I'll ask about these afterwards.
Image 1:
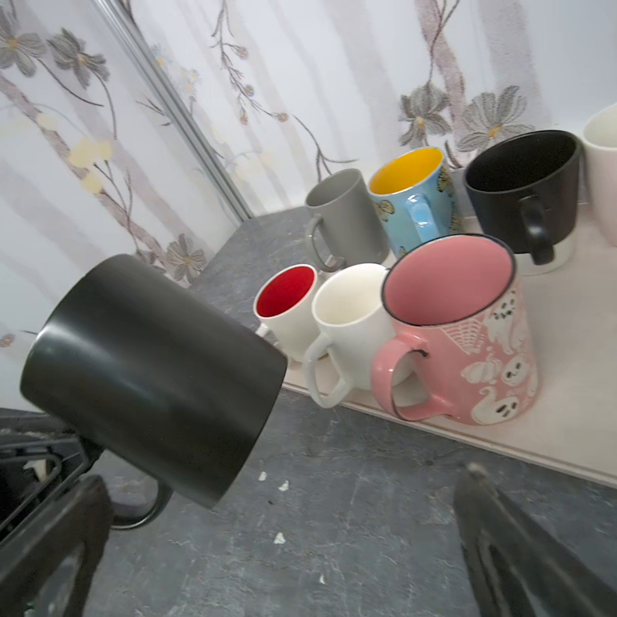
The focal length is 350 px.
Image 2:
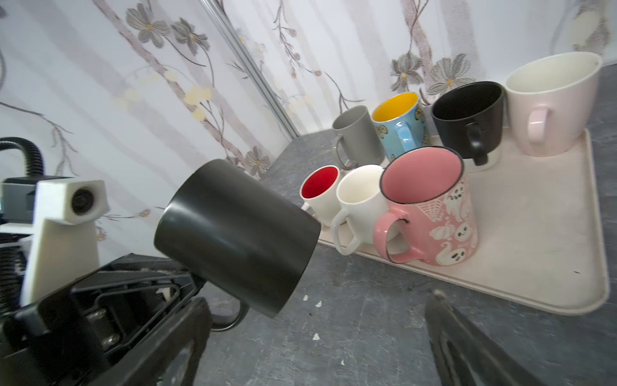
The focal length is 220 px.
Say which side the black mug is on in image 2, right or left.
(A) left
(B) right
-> B
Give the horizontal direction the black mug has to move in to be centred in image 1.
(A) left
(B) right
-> A
